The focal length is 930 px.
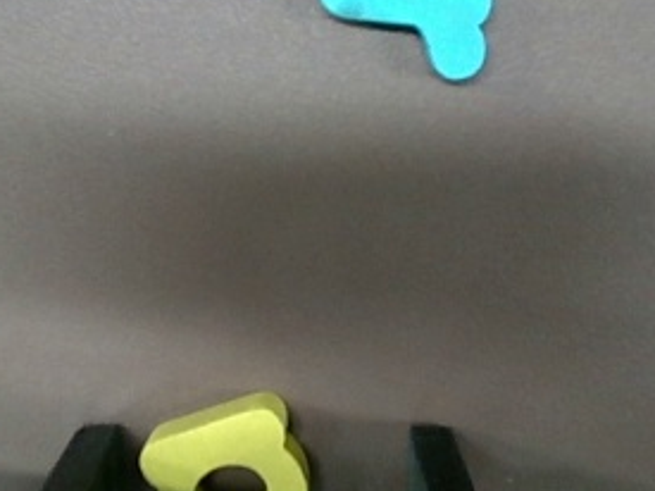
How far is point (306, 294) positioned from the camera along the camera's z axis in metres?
0.15

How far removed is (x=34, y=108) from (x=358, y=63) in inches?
2.03

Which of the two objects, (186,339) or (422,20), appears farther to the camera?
(186,339)

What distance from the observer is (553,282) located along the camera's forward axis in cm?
15.0

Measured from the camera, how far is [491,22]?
139 mm

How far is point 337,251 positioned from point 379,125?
0.070 feet

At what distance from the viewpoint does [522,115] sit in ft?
0.47

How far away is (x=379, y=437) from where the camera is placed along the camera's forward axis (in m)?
0.16

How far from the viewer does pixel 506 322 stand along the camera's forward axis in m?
0.15

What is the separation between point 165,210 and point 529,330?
0.202 ft

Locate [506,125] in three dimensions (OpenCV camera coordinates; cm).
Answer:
(2.8, -1.9, 14.4)

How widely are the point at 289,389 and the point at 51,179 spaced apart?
0.05m

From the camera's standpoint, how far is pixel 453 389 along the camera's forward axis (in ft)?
0.51

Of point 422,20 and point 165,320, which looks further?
point 165,320

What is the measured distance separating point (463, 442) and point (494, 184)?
0.142ft

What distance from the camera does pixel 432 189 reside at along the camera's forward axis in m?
0.15

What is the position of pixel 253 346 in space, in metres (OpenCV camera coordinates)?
(-0.012, 0.016, 0.154)

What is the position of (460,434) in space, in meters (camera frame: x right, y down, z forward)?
(0.022, 0.031, 0.157)

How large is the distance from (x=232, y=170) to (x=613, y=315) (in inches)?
2.58

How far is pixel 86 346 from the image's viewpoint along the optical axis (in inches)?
6.06
